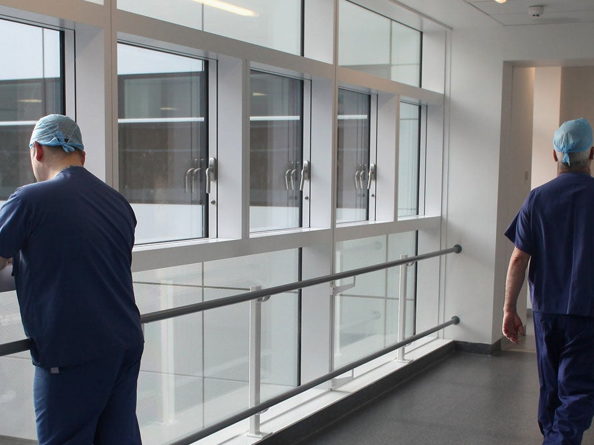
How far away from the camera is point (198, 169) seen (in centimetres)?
541

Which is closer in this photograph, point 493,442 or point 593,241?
point 593,241

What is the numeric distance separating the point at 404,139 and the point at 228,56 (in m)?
3.18

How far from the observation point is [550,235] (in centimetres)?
462

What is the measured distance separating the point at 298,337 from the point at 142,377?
198 centimetres

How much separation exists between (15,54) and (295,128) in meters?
2.65

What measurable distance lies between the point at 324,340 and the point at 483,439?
128cm

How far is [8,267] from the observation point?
13.0 ft

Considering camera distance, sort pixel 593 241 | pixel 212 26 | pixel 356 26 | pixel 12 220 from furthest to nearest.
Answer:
pixel 356 26 → pixel 212 26 → pixel 593 241 → pixel 12 220

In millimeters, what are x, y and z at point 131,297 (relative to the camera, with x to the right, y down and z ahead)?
(-554, 251, 3402)

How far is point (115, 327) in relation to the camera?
3272mm

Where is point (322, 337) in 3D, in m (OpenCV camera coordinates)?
(0.16, 0.73, 6.39)

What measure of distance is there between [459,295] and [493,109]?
4.95 ft

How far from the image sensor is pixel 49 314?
10.4 feet

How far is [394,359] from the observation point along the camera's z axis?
7402mm

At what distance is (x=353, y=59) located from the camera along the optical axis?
6.99m

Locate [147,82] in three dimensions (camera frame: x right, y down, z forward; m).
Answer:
(-0.72, -0.66, 4.93)

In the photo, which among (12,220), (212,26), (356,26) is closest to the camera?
(12,220)

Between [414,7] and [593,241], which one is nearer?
[593,241]

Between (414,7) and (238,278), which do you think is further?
(414,7)

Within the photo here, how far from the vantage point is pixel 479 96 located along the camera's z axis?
8.29m

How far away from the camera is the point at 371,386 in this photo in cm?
643

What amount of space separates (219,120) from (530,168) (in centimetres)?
472
